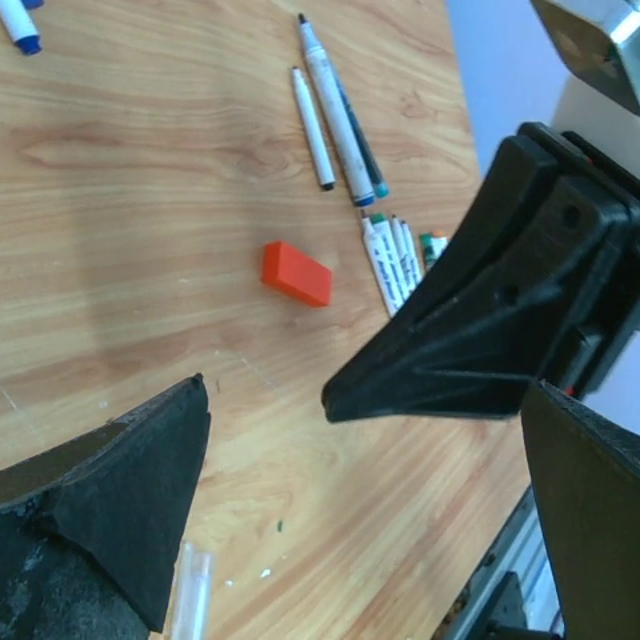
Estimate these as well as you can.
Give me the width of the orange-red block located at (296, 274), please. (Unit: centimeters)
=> Approximately 2.7 cm.
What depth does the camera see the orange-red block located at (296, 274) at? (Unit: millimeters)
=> Maybe 343 mm.
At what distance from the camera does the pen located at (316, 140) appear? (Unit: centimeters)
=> Depth: 39.2 cm.
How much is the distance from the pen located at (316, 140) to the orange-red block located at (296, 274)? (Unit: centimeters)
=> That's roughly 10.7 cm.
